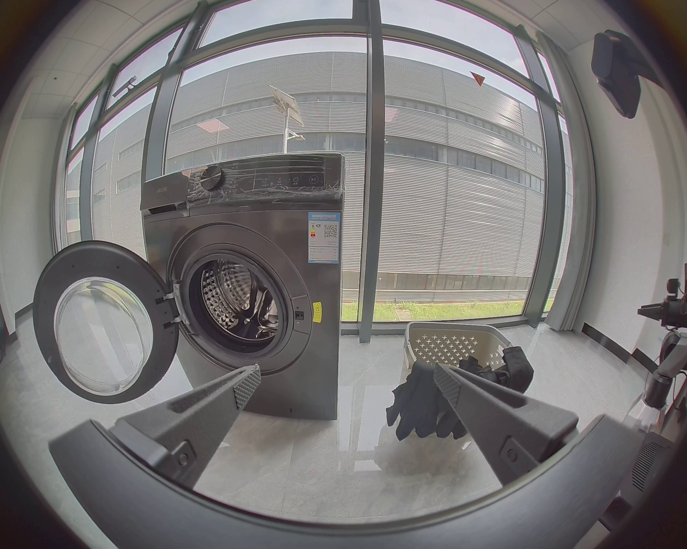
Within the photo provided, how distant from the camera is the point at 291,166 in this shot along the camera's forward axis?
34.8cm

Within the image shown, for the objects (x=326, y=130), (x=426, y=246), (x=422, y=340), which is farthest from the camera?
(x=426, y=246)

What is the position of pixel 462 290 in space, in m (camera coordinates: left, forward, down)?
(-0.832, 1.157, 0.117)

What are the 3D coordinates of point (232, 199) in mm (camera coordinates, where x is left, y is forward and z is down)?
(243, 357, -163)

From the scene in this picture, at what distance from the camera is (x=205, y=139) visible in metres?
0.861

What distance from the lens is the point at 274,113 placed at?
836mm

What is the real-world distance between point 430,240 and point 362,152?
0.635m

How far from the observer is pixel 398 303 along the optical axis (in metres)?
1.172

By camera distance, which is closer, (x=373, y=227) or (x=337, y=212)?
(x=337, y=212)

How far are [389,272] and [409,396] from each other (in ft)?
2.499

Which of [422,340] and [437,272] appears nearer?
[422,340]

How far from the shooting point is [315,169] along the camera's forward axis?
35.1 cm

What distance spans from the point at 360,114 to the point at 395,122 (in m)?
0.197

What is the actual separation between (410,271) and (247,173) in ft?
3.277

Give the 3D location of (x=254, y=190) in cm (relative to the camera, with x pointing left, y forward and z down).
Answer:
(18.5, 35.1, -17.7)

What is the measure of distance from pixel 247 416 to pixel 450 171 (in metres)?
1.570

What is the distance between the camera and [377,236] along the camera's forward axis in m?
0.904

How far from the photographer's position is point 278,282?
1.408ft

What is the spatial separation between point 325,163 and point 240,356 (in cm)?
57.2

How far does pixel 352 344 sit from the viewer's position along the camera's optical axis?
107.2cm

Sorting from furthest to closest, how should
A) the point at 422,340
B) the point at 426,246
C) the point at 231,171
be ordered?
1. the point at 426,246
2. the point at 422,340
3. the point at 231,171

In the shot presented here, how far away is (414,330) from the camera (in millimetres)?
649
